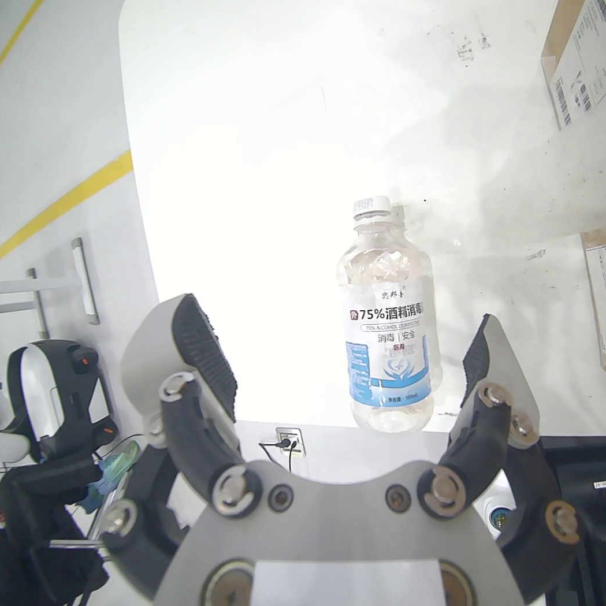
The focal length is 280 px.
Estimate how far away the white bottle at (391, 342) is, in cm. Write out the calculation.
Real size ≈ 17.4 cm
Opposite edges: (376, 196), (401, 432)
Size in the image = √((401 − 376)² + (432 − 196)²) = 237 px
Distance = focal length × real size / size in the image = 280 × 17.4 / 237 = 20.6 cm
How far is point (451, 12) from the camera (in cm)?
19.8
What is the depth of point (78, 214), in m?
1.359
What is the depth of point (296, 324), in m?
0.289
